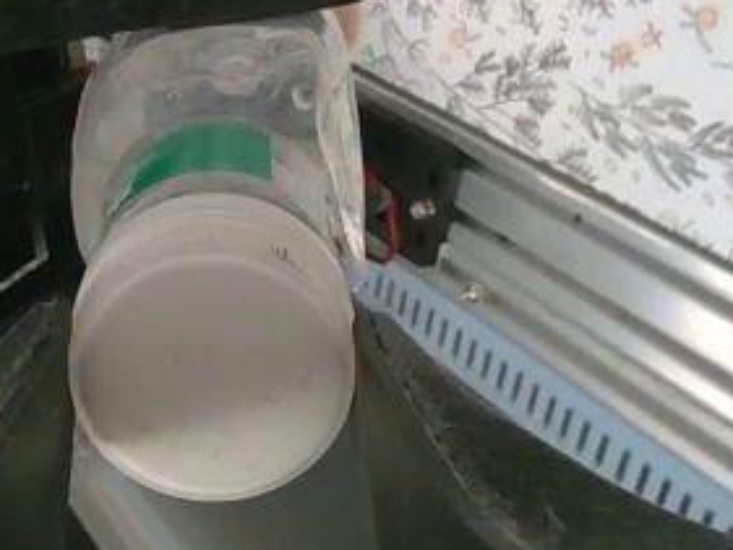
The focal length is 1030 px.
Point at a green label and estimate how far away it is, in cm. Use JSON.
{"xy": [209, 147], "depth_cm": 17.5}
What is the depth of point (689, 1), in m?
0.41
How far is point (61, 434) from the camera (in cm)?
13.3
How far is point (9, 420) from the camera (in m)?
0.10
